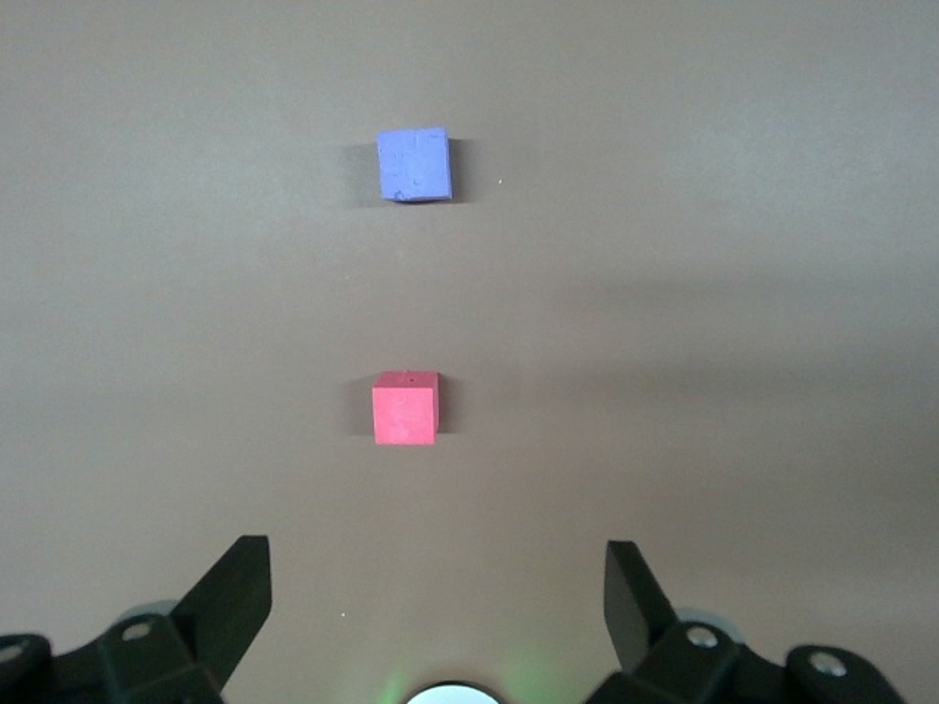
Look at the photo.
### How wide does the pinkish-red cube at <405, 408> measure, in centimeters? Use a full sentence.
A grasp on the pinkish-red cube at <405, 408> requires a jaw opening of about 6.5 centimeters.

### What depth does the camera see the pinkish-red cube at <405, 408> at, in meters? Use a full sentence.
The depth of the pinkish-red cube at <405, 408> is 0.560 meters.

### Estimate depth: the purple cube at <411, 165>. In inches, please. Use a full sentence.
The depth of the purple cube at <411, 165> is 20.0 inches.

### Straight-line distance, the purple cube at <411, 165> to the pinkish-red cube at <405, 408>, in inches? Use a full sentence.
The actual distance between the purple cube at <411, 165> and the pinkish-red cube at <405, 408> is close to 9.0 inches.

